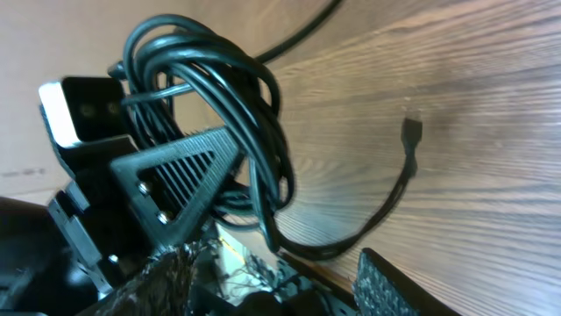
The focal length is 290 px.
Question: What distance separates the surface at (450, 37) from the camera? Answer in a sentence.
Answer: The surface at (450, 37) appears at a camera distance of 0.266 m.

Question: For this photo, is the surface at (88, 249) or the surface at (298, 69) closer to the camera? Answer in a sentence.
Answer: Of the surface at (88, 249) and the surface at (298, 69), nearest the camera position is the surface at (88, 249).

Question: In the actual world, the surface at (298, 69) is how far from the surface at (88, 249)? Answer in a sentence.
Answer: The surface at (88, 249) lies at a distance from the surface at (298, 69) of about 0.402 m.

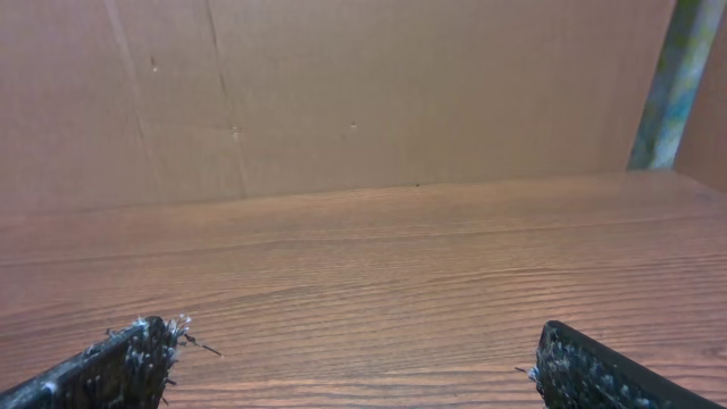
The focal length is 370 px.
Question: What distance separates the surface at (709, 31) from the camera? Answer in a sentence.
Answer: The surface at (709, 31) appears at a camera distance of 0.544 m.

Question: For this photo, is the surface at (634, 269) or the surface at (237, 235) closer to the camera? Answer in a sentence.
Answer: Of the surface at (634, 269) and the surface at (237, 235), nearest the camera position is the surface at (634, 269).

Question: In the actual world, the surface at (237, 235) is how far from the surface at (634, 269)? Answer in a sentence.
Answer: The surface at (634, 269) lies at a distance from the surface at (237, 235) of about 0.487 m.

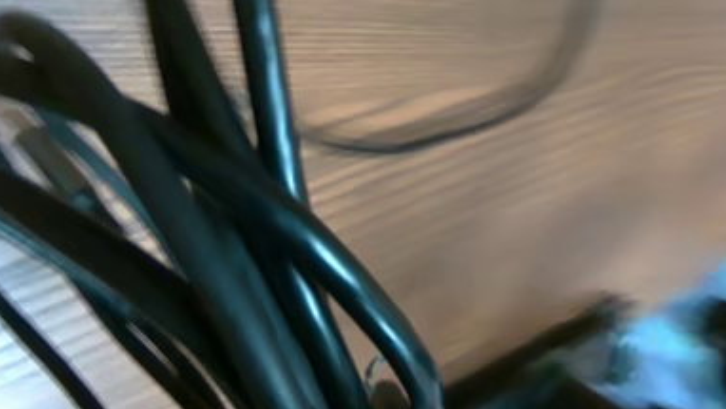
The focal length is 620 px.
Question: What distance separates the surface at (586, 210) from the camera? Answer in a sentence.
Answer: The surface at (586, 210) appears at a camera distance of 0.451 m.

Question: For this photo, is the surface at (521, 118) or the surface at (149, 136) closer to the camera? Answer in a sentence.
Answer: Of the surface at (521, 118) and the surface at (149, 136), nearest the camera position is the surface at (149, 136).

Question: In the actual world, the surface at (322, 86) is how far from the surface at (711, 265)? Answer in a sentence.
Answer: The surface at (711, 265) lies at a distance from the surface at (322, 86) of about 0.640 m.

